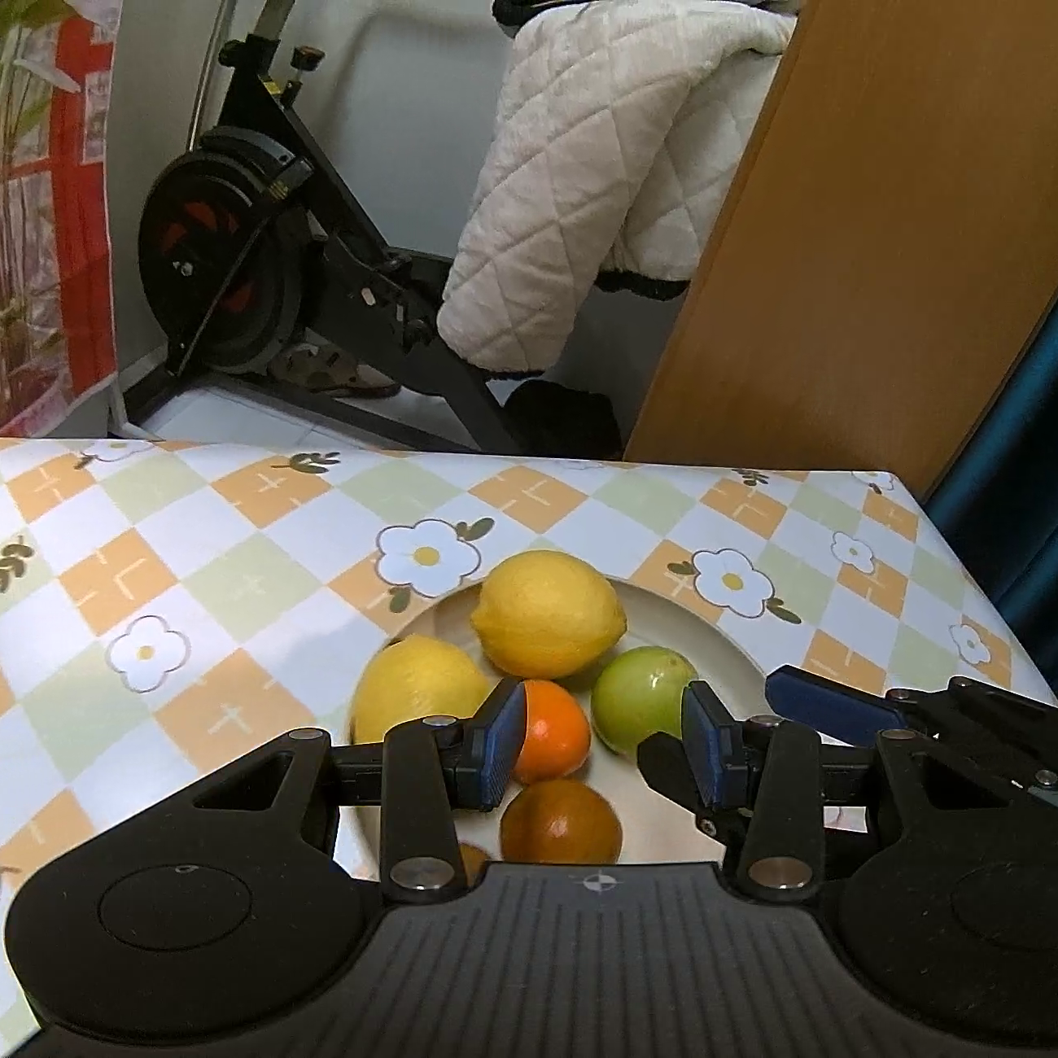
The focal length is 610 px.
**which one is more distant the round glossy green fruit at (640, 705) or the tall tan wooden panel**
The tall tan wooden panel

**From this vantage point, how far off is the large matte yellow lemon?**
0.244 meters

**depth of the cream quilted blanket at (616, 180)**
0.550 meters

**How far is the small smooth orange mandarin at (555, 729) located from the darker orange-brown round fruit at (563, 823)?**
0.041 meters

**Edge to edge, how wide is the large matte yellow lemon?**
0.060 meters

